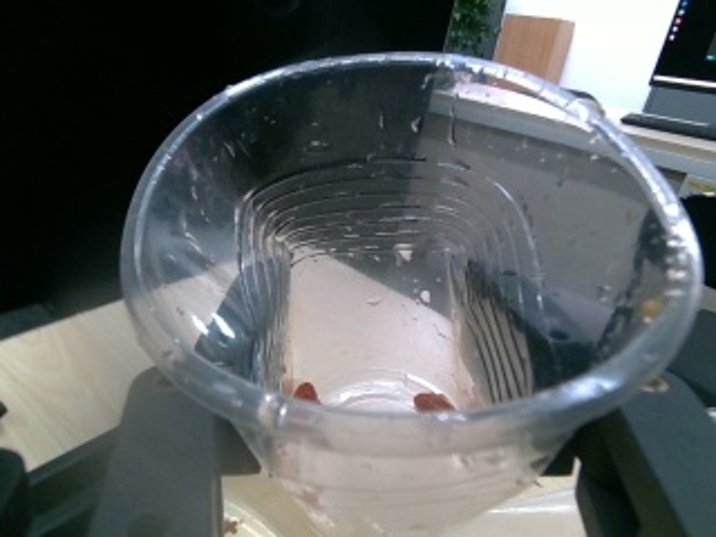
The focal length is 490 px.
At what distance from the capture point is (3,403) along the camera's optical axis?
1.226 ft

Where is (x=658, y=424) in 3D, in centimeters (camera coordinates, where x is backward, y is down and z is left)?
(-6.2, 1.9, -3.7)

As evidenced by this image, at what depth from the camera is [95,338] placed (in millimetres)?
453

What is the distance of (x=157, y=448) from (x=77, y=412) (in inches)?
15.23

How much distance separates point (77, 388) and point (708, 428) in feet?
1.45

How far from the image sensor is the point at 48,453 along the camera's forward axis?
0.34 meters

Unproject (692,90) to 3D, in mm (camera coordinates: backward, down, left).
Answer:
(-1611, -573, -1073)

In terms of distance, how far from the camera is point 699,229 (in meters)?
0.84

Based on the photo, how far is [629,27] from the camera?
9.811 feet

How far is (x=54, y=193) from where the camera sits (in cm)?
88.4

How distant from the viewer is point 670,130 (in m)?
1.44

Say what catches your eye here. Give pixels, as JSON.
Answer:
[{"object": "clear cup", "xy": [406, 291]}]

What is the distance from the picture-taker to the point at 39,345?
43.4 centimetres
